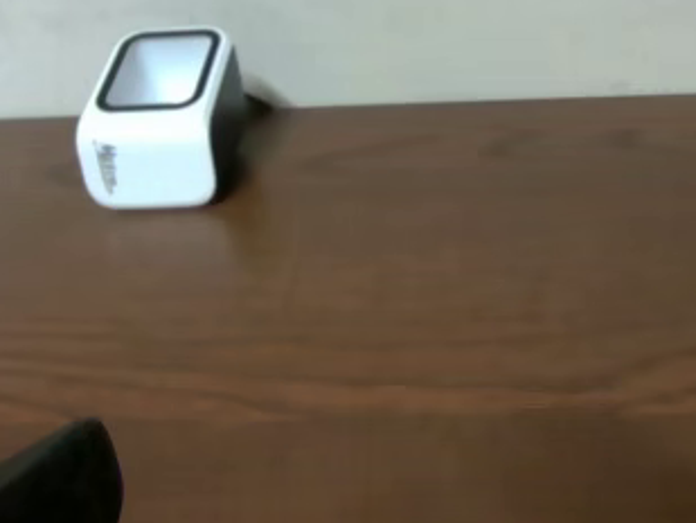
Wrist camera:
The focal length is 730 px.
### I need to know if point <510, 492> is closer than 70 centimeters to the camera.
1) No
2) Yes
2

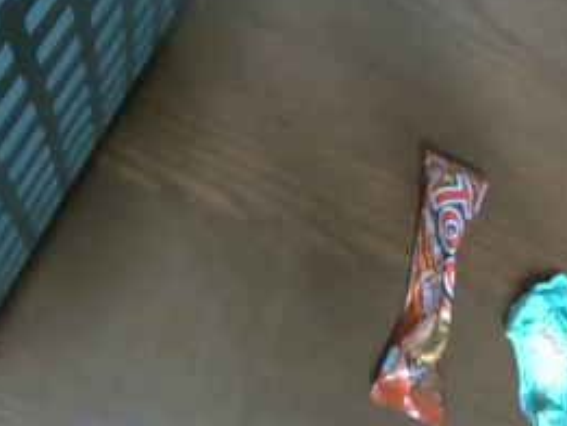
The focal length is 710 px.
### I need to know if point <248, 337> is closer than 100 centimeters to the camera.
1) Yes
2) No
1

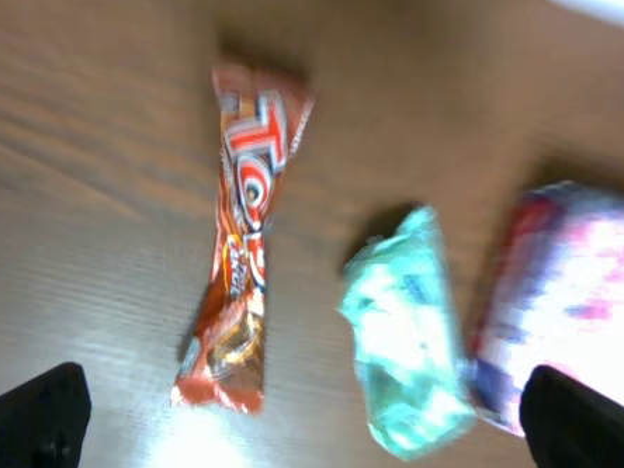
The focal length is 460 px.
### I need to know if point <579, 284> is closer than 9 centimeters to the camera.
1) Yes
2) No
2

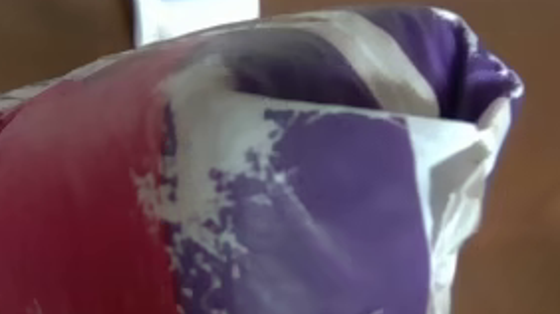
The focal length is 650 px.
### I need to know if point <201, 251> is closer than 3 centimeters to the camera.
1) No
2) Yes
1

